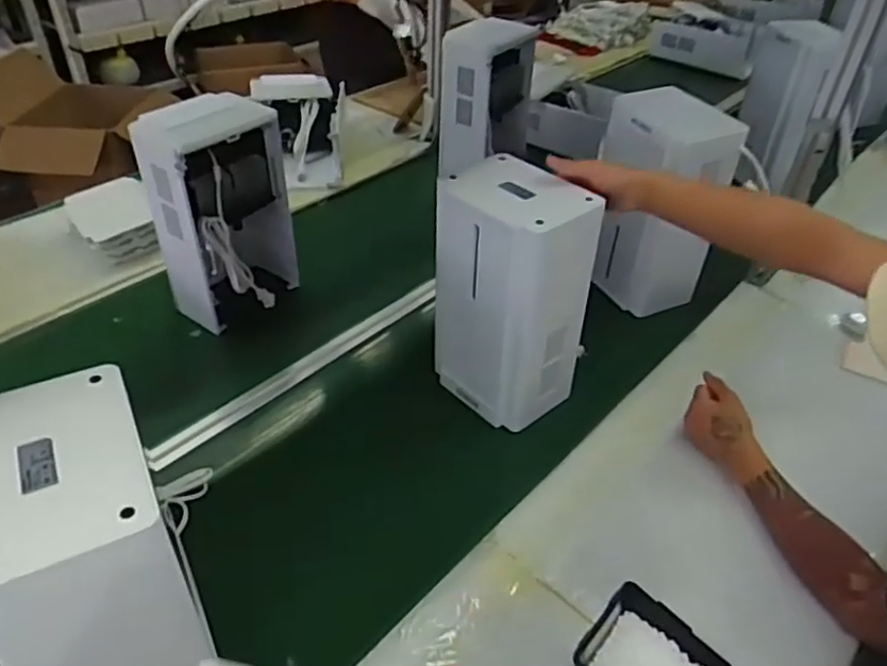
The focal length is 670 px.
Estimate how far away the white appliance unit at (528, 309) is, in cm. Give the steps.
Opposite edges: (528, 162), (486, 421)
Physical span ≈ 37.9 cm
Span in the image = sqrt((528 - 486)^2 + (421 - 162)^2) = 262 px
Distance from the camera = focal length * physical span / span in the image = 670 * 37.9 / 262 = 96.9 cm
